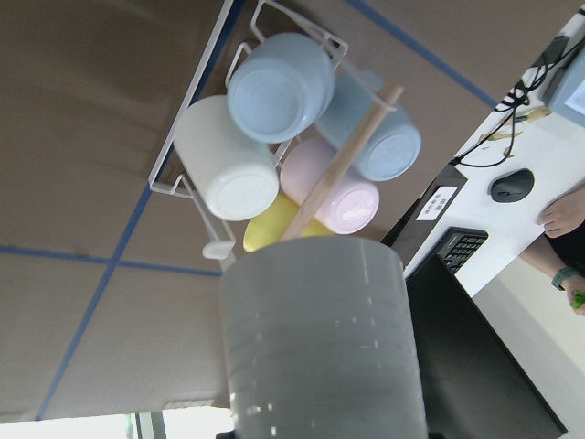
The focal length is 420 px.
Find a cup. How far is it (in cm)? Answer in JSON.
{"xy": [228, 165], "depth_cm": 29.7}
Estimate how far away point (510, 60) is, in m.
0.545
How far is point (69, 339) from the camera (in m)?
0.597
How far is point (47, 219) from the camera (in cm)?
45.5
